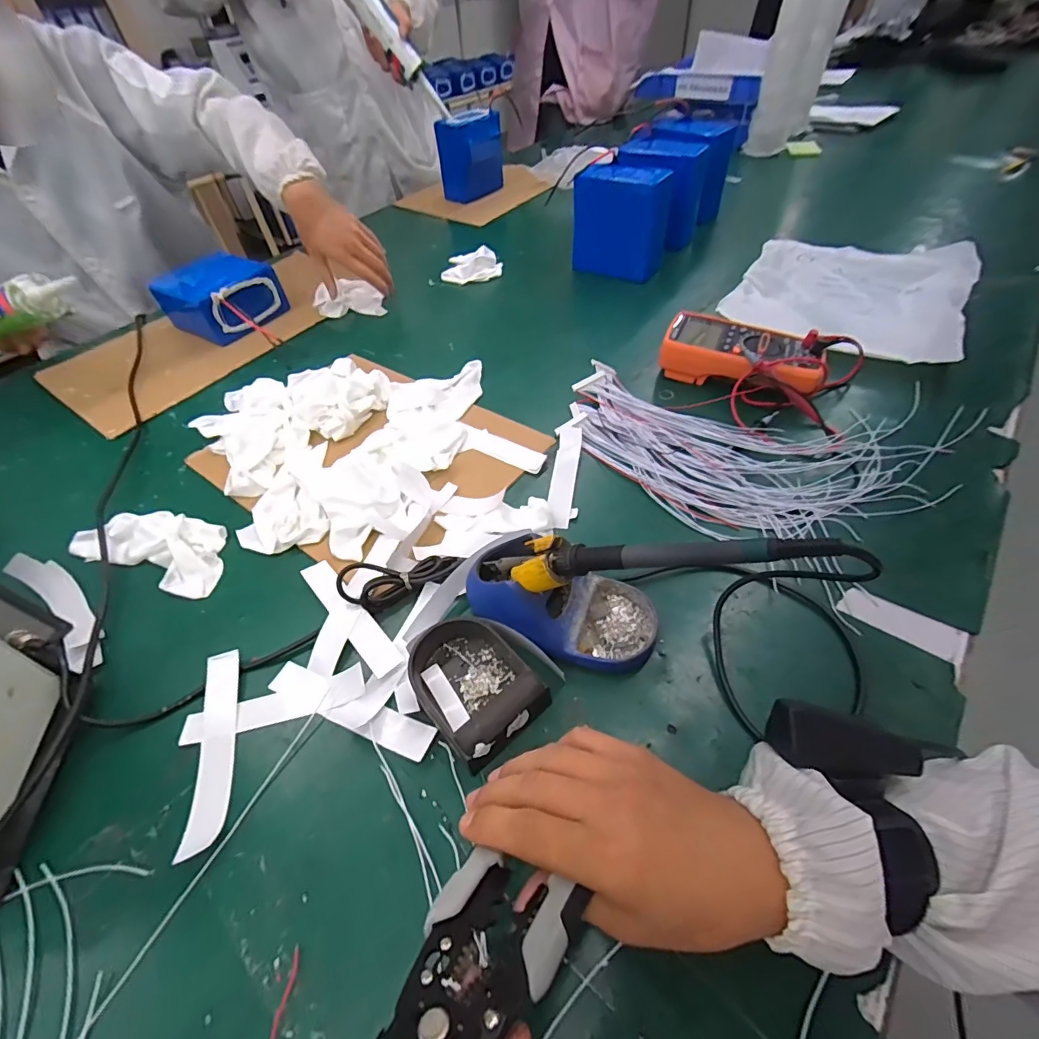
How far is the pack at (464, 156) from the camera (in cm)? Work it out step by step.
Endpoints: (468, 110), (468, 203)
Physical size ≈ 20.2 cm
Size in the image = 203 − 110 = 93 px
Focal length ≈ 480 px
Depth = focal length × physical size / size in the image = 480 × 20.2 / 93 = 104.3 cm
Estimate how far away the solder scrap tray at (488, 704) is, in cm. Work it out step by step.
Endpoints: (429, 627), (520, 731)
Physical size ≈ 10.4 cm
Size in the image = √((520 − 429)² + (731 − 627)²) = 138 px
Depth = focal length × physical size / size in the image = 480 × 10.4 / 138 = 36.2 cm
